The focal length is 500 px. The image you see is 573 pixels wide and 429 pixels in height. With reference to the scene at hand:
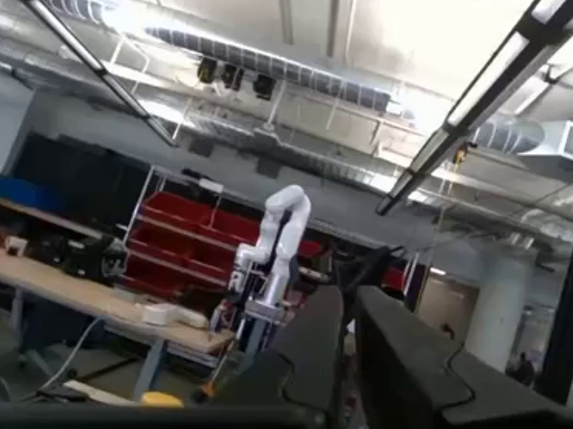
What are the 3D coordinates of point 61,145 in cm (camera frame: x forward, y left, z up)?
(501.2, 220.2, 67.1)

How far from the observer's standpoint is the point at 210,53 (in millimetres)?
3814

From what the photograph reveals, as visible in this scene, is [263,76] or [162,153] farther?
[162,153]

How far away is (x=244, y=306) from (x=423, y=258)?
2388 mm

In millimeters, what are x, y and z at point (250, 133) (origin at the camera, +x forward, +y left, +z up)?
(4780, 329, 765)

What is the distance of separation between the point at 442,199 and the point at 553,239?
3.732ft

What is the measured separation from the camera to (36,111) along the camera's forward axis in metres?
5.118

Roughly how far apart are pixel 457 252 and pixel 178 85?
3.068m

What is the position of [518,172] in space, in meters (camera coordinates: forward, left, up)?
(4.504, -2.136, 0.392)

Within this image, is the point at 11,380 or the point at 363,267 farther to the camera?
the point at 11,380

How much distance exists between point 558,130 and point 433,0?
51.04 inches

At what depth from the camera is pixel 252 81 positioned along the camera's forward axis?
435.8cm

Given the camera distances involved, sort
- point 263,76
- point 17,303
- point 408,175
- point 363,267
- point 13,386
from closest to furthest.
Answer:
point 363,267, point 13,386, point 17,303, point 263,76, point 408,175

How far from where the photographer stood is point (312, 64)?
3.643 meters

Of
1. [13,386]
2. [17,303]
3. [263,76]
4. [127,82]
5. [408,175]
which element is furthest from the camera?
[127,82]

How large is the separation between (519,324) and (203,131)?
358.0cm

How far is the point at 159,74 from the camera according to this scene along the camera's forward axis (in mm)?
4600

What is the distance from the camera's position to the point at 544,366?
72.9 centimetres

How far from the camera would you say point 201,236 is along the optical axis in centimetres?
488.8

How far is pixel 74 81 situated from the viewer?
195.19 inches

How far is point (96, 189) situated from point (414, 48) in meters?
3.248

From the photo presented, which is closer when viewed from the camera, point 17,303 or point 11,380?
point 11,380

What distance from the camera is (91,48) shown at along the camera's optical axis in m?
4.529
